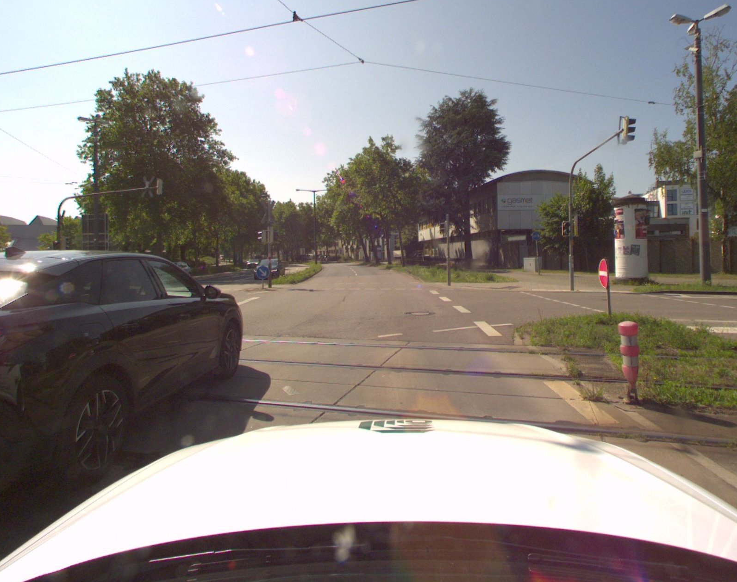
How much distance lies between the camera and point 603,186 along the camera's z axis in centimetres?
3203

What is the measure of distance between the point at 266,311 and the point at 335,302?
2.63 m

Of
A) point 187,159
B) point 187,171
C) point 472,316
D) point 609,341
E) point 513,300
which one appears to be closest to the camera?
point 609,341

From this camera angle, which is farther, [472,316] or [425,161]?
[425,161]

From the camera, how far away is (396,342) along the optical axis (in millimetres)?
7985

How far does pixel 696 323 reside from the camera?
25.7ft

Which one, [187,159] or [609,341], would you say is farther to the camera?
[187,159]

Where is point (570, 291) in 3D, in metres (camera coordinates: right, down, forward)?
(7.79, 0.01, 17.05)

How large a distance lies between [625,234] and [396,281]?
11.6 metres

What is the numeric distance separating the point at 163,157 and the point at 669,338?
37842mm

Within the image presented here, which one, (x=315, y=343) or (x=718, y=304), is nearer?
(x=315, y=343)

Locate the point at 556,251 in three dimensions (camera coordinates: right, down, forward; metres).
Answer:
(16.00, -3.29, 37.21)

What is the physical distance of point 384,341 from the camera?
802cm

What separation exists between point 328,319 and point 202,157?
36795 mm

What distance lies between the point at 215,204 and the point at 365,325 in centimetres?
3729

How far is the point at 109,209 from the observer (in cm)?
3976

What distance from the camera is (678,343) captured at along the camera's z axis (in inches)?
276

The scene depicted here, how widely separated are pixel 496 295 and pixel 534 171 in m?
32.8

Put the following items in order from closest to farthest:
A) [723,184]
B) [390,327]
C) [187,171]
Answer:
[390,327] → [723,184] → [187,171]

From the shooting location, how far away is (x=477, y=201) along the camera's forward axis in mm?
43624

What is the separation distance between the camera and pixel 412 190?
1707 inches

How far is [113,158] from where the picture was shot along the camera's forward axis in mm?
37698

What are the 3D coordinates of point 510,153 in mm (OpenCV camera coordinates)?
(13789, -13134, 42008)
